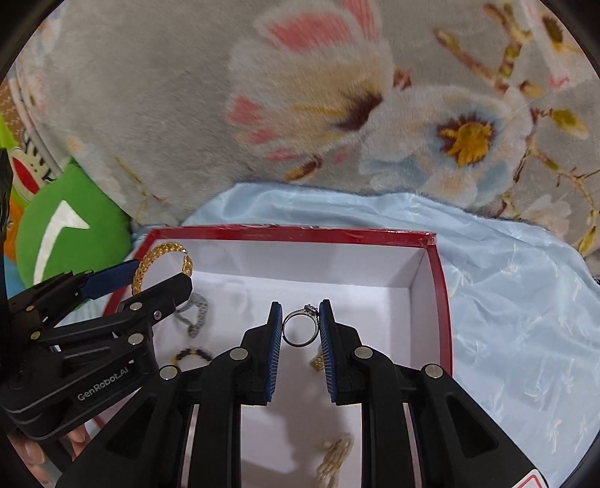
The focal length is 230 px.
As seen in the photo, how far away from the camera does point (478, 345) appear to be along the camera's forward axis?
18.6 cm

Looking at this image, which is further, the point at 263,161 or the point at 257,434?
the point at 263,161

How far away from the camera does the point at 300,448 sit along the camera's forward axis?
0.158 meters

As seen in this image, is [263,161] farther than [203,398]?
Yes

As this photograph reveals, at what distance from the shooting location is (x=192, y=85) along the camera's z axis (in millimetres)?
178

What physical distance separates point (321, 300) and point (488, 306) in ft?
0.661

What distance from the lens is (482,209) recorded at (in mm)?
256

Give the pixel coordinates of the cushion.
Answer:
[74, 225]

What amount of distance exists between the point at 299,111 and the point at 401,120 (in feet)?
0.334

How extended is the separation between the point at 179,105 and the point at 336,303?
290 mm

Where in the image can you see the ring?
(300, 330)

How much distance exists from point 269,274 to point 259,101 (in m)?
0.194

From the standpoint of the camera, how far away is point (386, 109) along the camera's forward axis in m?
0.182

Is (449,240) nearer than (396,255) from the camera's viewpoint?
No

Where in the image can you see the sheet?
(525, 300)

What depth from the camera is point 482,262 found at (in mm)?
209

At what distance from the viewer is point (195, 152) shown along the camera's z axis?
26.6cm

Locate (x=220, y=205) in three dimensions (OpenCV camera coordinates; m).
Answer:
(-0.122, -0.071, 0.332)

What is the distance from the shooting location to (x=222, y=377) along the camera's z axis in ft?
0.214

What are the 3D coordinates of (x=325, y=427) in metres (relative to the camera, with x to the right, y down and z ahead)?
(0.022, 0.160, 0.169)
